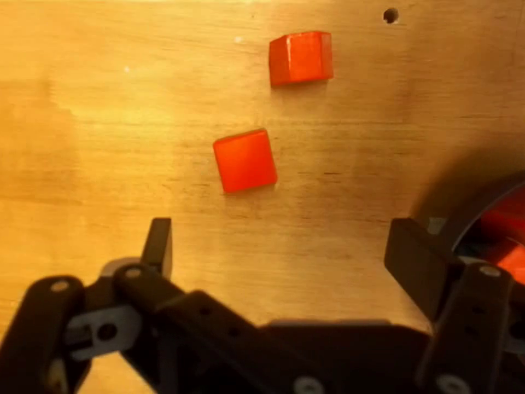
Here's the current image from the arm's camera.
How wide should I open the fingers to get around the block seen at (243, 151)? about 3.7cm
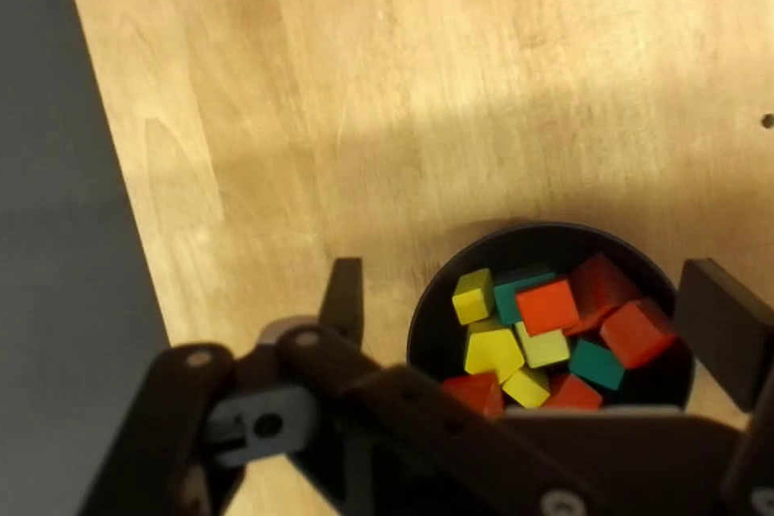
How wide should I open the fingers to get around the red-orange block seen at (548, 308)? about 3.2cm
